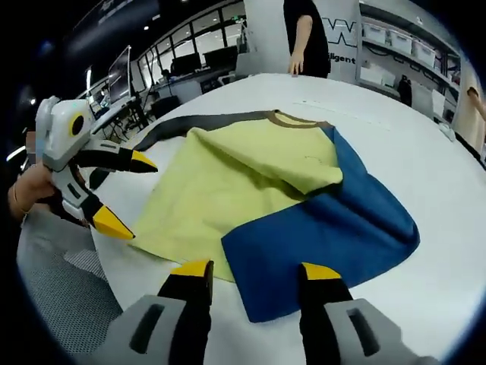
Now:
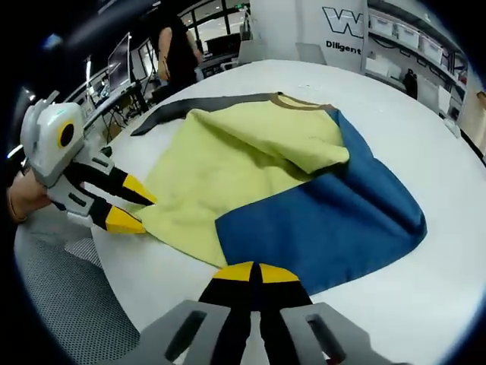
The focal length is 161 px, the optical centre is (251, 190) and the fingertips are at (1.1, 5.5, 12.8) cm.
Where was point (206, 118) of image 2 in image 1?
[206, 137]
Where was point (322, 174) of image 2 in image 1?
[318, 194]
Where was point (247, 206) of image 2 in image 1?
[249, 223]
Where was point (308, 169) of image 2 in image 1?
[304, 190]
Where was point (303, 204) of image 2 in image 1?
[301, 221]
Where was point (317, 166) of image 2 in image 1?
[313, 188]
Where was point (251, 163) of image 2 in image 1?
[250, 184]
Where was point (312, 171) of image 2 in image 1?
[308, 192]
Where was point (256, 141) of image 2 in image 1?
[254, 163]
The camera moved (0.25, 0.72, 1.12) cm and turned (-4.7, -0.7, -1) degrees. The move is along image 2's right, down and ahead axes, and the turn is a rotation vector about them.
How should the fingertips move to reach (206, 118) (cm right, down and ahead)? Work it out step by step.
Same point in image 1: (206, 137)
Lens distortion: small
Corrected for the turn = (206, 137) rotated by (4.7, 0.7, 1) degrees = (208, 121)
Shift in y = 121 - 118 = 3 px, too small to triangulate
Depth by eye ≈ 24.6 cm
Right of the camera ≈ -7.6 cm
Down from the camera ≈ -12.3 cm
From the fingertips = (right, down, depth) - fingertips = (-7.6, -12.3, 24.6) - (1.1, 5.5, 12.8) = (-8.7, -17.8, 11.8) cm
Would the fingertips close on that exact spot? no
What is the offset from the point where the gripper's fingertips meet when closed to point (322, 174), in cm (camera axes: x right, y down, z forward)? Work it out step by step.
Same point in image 1: (318, 194)
Lens distortion: small
Corrected for the turn = (318, 194) rotated by (4.7, 0.7, 1) degrees = (320, 182)
Shift in y = 182 - 174 = 8 px, too small to triangulate
Depth by eye ≈ 14.7 cm
Right of the camera ≈ 6.9 cm
Down from the camera ≈ -1.6 cm
From the fingertips = (right, down, depth) - fingertips = (6.9, -1.6, 14.7) - (1.1, 5.5, 12.8) = (5.8, -7.1, 1.9) cm
Would the fingertips close on that exact spot? no
